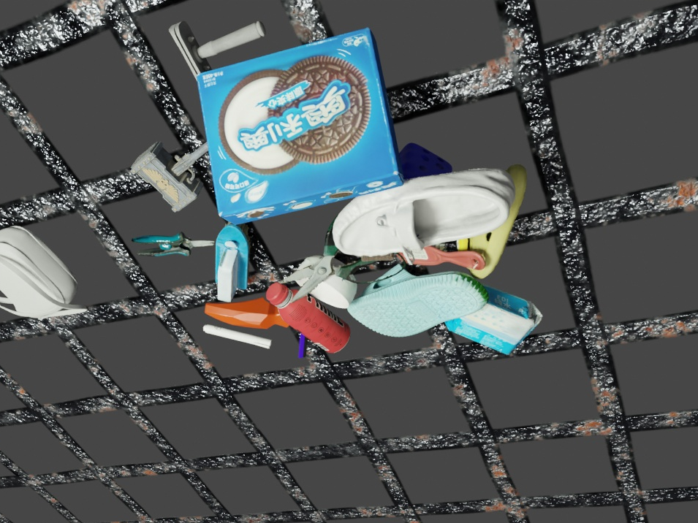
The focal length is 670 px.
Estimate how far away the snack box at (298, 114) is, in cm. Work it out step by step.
Endpoints: (208, 153), (390, 110)
True size ≈ 23.9 cm
Size in pixels = √((390 − 208)² + (153 − 110)²) = 187 px
Distance = focal length × true size ÷ size in pixels = 670 × 23.9 ÷ 187 = 85.6 cm
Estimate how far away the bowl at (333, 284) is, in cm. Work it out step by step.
Endpoints: (300, 263), (354, 298)
True size ≈ 10.5 cm
Size in pixels = √((354 − 300)² + (298 − 263)²) = 64 px
Distance = focal length × true size ÷ size in pixels = 670 × 10.5 ÷ 64 = 109.9 cm
